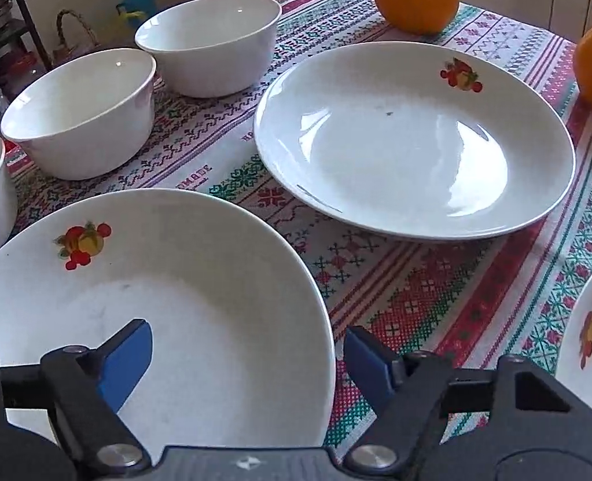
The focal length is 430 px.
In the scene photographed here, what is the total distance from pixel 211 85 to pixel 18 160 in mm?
167

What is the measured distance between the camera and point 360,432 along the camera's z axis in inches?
5.97

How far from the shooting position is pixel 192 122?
0.290 m

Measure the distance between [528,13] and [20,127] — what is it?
1.036 metres

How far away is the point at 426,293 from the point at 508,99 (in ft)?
0.495

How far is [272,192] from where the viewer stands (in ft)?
0.792

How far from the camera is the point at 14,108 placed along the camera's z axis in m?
0.244

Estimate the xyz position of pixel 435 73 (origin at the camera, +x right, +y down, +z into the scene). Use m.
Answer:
(0.100, -0.115, 0.277)

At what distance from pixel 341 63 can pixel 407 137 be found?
0.227 feet

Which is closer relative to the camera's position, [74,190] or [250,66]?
[74,190]

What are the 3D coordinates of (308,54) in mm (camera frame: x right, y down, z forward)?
(14, -158, 345)

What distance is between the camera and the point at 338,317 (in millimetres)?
187

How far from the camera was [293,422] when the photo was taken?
128mm

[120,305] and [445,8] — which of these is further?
[445,8]

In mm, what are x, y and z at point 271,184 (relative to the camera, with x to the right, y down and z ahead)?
(-14, -32, 245)

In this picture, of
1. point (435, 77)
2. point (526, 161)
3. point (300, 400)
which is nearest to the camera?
point (300, 400)

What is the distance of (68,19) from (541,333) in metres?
1.705

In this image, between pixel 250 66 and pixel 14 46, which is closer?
pixel 250 66

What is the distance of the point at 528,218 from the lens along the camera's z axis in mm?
176

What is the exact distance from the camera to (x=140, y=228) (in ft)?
0.616

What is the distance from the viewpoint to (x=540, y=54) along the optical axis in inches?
12.81

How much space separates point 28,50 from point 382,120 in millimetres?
1486

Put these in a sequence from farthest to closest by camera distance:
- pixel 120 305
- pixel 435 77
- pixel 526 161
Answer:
pixel 435 77 → pixel 526 161 → pixel 120 305
